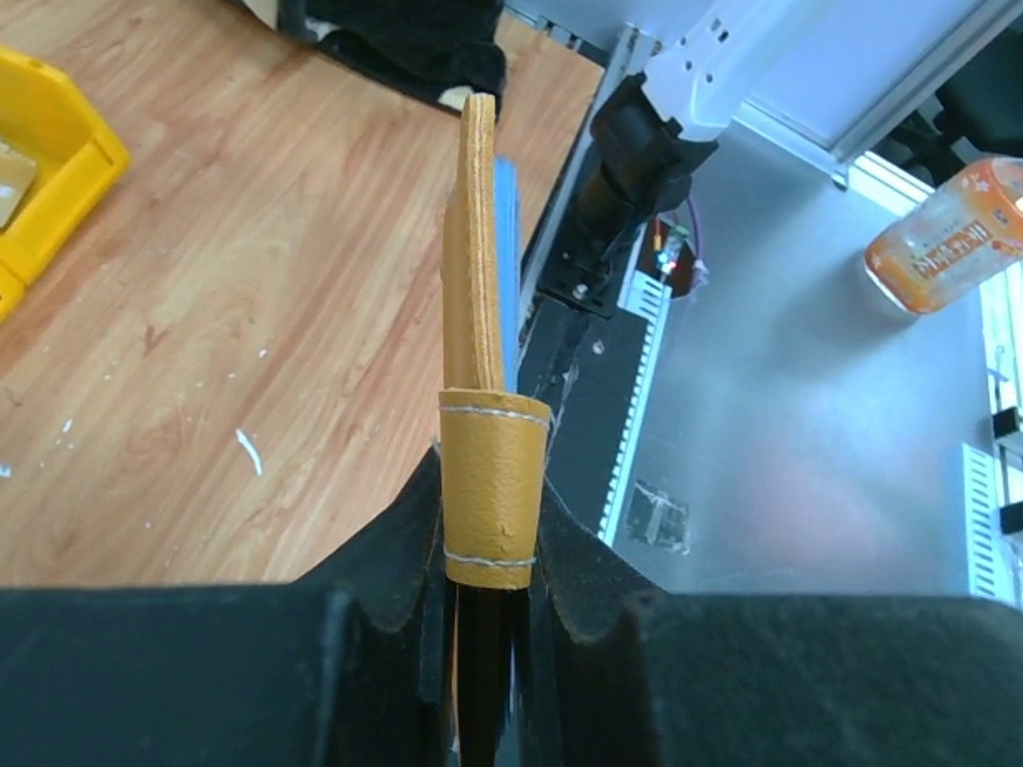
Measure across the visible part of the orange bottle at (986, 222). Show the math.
Physical size ≈ 9.4 cm
Opposite edges: (953, 178), (1016, 260)
Apparent size = √((1016 − 953)² + (260 − 178)²) = 103 px
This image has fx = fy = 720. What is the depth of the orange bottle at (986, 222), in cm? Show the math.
Distance from the camera = focal length × physical size / apparent size = 720 × 9.4 / 103 = 65.7 cm
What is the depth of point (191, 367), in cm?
46.9
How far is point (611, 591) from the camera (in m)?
0.079
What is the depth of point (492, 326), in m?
0.104
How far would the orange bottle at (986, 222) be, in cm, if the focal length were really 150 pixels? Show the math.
Distance from the camera = focal length × physical size / apparent size = 150 × 9.4 / 103 = 13.7 cm
